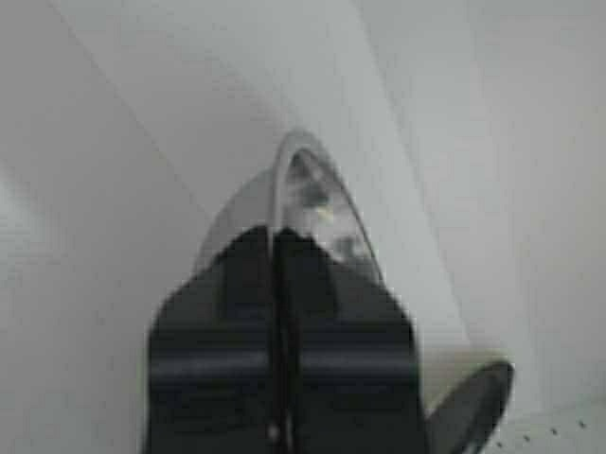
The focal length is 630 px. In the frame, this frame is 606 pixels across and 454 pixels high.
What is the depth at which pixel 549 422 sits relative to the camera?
0.652 meters

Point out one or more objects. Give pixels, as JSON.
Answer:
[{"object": "steel bowl", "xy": [318, 194]}]

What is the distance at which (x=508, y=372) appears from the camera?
0.576 meters

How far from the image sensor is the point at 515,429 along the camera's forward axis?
0.661 m

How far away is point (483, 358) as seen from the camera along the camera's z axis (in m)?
0.586
